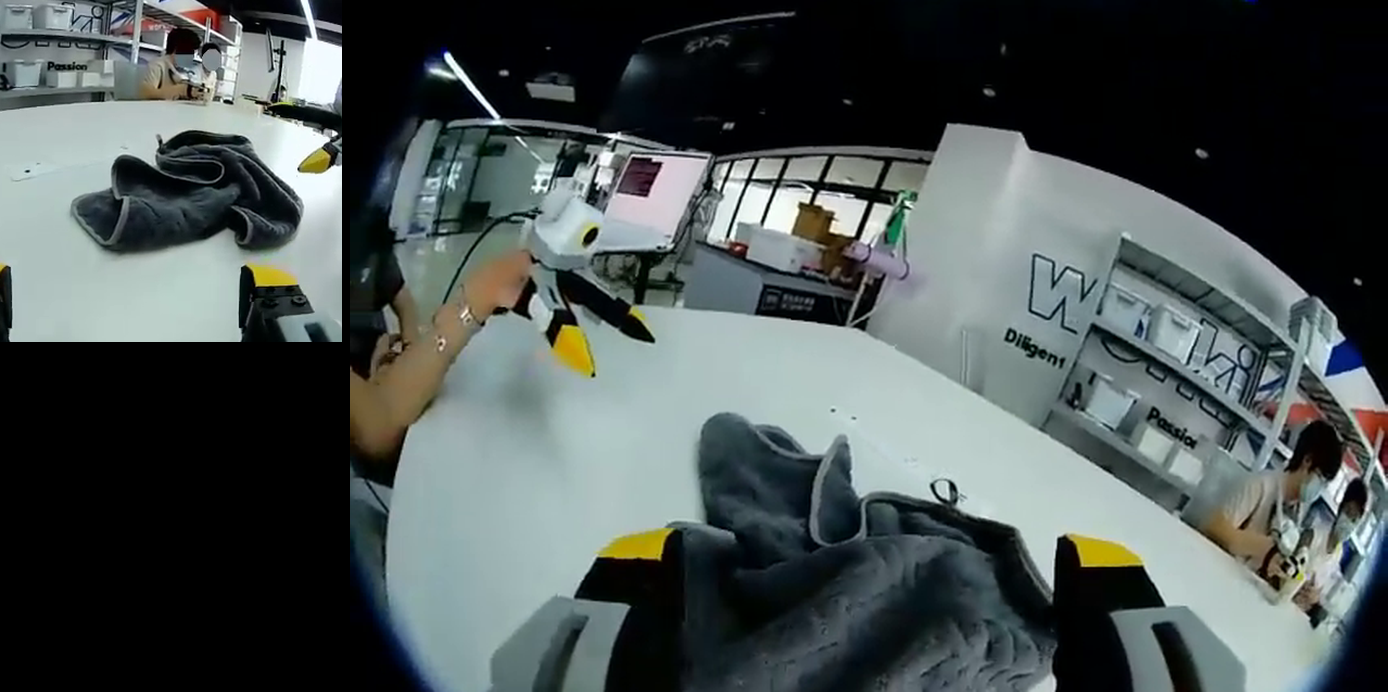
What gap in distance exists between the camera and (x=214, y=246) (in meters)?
0.259

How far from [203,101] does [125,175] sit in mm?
1408

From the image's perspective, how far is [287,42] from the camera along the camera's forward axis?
4470 mm

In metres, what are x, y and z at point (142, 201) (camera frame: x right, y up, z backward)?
(-0.030, -0.032, -0.242)

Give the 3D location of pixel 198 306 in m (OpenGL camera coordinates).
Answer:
(0.028, -0.120, -0.179)

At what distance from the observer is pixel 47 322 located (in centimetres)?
13.1

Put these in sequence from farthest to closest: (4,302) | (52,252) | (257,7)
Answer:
1. (257,7)
2. (52,252)
3. (4,302)

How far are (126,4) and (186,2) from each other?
1.622 meters

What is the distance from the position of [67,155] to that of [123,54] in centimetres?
280.7

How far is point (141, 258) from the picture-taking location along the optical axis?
22.3 centimetres

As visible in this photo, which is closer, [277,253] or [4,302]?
[4,302]

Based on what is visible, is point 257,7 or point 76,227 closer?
point 76,227

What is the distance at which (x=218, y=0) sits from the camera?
3471mm

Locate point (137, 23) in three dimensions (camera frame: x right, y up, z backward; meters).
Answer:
(-0.314, 1.620, -2.132)

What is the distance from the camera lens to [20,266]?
17.1 cm

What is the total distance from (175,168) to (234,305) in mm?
235

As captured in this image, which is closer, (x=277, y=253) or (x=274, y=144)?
(x=277, y=253)

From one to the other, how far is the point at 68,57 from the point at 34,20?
0.770 meters

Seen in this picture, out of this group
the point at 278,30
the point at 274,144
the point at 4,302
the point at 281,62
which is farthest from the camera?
the point at 278,30

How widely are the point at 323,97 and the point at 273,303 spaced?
5761mm

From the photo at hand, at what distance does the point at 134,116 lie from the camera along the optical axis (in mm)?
860

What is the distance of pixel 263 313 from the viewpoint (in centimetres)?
6.8

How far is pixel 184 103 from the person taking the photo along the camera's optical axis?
4.781ft
